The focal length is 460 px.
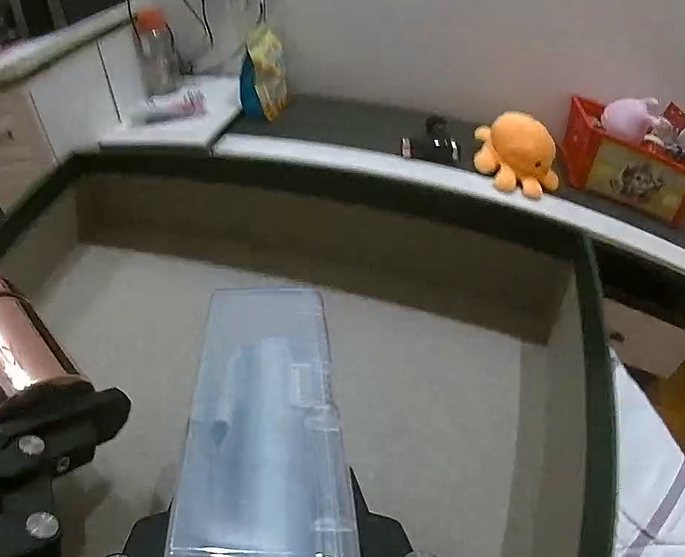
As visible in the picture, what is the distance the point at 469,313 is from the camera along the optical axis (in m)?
0.213

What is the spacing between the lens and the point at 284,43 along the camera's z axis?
1.080m

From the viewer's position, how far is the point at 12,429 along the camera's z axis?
8.2cm

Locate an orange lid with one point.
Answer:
(151, 21)

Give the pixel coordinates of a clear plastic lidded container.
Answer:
(267, 445)

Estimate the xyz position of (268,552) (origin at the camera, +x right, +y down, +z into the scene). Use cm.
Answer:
(-1.1, 4.5, 6.5)

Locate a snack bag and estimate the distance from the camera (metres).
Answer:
[267, 72], 1.003 metres

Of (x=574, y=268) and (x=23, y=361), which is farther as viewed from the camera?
(x=574, y=268)

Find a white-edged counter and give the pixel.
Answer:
(422, 172)

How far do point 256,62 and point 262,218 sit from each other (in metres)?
0.881

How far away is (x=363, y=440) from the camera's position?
0.166m

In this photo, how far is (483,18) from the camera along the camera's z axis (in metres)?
0.920

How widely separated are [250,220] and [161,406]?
103mm

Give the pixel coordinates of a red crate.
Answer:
(628, 164)

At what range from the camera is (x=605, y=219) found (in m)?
0.849

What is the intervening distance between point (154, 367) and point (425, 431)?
0.118m

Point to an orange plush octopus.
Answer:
(521,153)

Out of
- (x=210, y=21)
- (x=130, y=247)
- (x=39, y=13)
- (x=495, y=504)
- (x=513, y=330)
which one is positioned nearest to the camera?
(x=495, y=504)

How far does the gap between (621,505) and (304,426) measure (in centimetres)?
15.4

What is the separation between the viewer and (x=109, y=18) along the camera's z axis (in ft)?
2.867

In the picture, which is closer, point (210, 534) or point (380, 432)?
point (210, 534)

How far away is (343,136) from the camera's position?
3.223 ft

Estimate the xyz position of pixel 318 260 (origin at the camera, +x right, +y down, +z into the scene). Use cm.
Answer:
(-1.2, -0.9, 22.9)
